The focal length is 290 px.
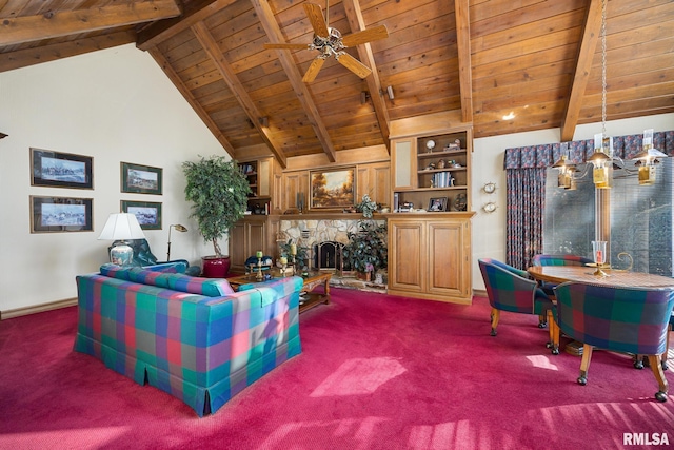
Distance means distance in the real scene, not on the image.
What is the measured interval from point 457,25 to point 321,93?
7.93 feet

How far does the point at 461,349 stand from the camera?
2971mm

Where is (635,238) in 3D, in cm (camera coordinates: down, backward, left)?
(20, -414, -426)

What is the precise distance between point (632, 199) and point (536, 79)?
2.19 meters

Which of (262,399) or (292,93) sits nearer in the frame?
(262,399)

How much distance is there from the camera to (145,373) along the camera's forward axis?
227 centimetres

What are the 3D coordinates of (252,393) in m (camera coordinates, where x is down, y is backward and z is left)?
(1.26, -2.17, 0.63)

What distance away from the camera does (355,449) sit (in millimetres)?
1649

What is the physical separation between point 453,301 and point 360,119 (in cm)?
363

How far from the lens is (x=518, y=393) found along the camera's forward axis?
7.18 feet

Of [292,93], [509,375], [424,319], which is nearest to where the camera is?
[509,375]

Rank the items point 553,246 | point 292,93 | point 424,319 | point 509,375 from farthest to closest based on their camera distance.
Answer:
1. point 292,93
2. point 553,246
3. point 424,319
4. point 509,375

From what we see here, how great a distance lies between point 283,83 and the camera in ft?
17.4

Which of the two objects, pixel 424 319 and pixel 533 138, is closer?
pixel 424 319

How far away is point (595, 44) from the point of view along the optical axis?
342 cm

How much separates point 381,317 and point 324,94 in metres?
3.94

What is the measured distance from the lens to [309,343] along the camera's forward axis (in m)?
3.08

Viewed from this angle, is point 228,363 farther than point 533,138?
No

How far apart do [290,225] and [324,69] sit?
338 cm

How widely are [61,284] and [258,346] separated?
4.15 metres

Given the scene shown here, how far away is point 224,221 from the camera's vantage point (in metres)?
6.16

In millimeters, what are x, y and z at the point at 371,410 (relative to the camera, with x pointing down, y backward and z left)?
(1271, -1991, -235)

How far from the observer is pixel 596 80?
13.0 ft
